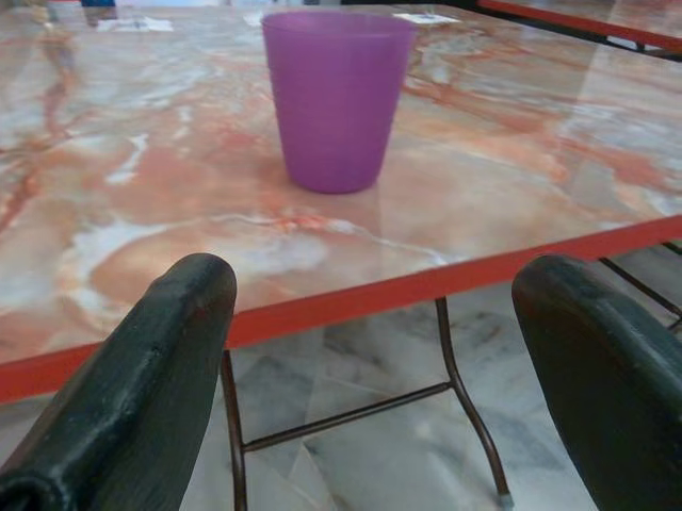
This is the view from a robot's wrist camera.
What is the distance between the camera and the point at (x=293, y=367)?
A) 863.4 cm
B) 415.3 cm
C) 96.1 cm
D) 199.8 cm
C
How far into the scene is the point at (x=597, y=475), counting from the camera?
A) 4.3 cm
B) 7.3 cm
B
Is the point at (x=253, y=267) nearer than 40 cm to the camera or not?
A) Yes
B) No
A
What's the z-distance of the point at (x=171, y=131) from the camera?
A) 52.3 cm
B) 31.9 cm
B
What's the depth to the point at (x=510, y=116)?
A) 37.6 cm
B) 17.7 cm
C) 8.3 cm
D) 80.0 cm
A
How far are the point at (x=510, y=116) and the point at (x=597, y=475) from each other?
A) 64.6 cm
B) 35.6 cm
B
